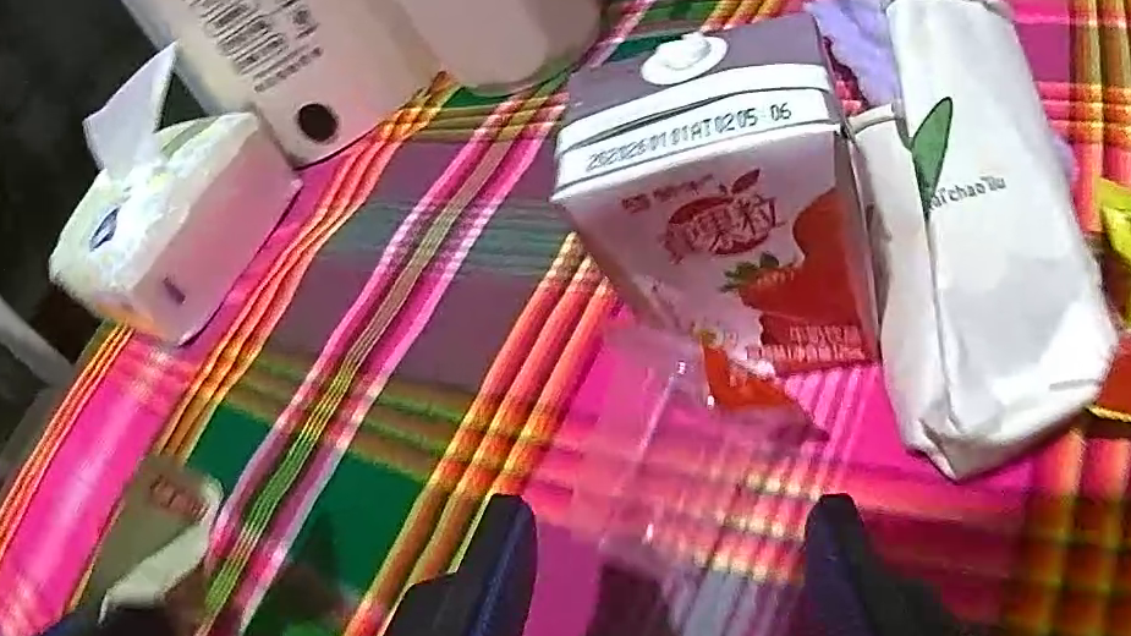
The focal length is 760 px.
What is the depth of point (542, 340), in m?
0.204
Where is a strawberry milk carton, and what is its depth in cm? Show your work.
Pixel: (706, 166)
Opposite edges: (581, 236), (853, 183)
Span in the image = sqrt((853 - 581)^2 + (236 - 183)^2) = 277 px
Actual span ≈ 4.8 cm
Distance from the camera = focal length * actual span / span in the image = 760 * 4.8 / 277 = 13.2 cm
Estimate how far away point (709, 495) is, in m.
0.158
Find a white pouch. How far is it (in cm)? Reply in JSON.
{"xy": [998, 338], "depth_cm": 11.6}
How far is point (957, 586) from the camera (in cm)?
12.8
